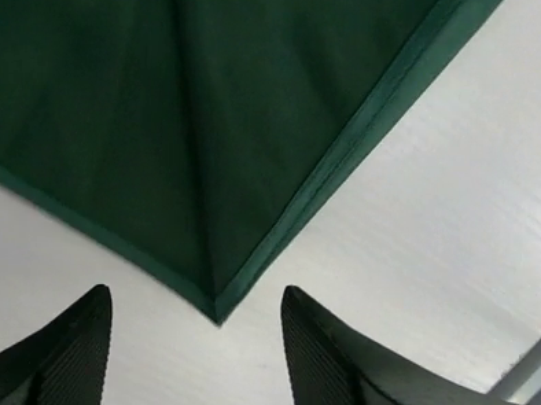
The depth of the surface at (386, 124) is 0.21 meters.
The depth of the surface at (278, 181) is 0.21 meters.
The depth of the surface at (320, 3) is 0.19 meters.
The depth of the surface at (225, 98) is 0.20 meters.
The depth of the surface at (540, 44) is 0.21 meters.
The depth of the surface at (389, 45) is 0.20 meters.
